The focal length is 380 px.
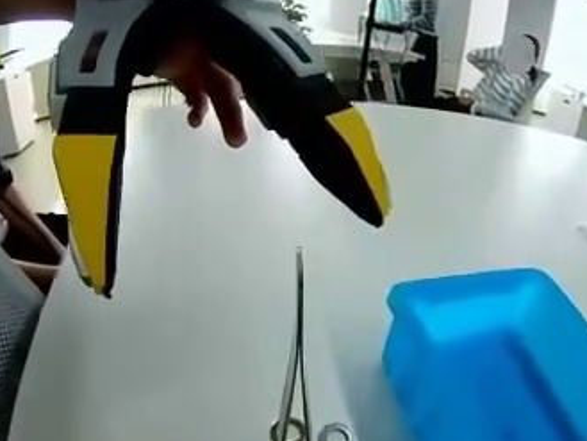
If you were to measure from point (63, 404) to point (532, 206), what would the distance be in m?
0.51

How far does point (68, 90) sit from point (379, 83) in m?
2.43

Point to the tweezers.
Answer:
[297,368]

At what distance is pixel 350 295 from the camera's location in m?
0.26

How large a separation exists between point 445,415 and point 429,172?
0.37 m

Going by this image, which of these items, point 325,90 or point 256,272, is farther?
point 256,272

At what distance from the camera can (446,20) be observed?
364.8cm

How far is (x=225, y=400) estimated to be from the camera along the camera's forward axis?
0.18 metres

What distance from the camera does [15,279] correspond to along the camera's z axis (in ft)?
0.71

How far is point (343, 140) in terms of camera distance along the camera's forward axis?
14.8 centimetres

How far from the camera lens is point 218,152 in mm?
462

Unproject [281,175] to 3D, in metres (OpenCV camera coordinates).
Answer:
(-0.014, -0.049, 0.411)

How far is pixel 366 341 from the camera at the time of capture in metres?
0.22

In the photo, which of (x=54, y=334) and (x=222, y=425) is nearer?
(x=222, y=425)

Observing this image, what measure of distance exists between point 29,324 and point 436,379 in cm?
26.4

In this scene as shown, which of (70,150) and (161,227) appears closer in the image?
(70,150)

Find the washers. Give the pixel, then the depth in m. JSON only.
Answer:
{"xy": [338, 438], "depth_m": 0.164}

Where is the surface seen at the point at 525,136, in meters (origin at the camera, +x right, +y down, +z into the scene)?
(0.507, -0.208, 0.714)

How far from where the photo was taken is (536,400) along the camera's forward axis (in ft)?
0.58
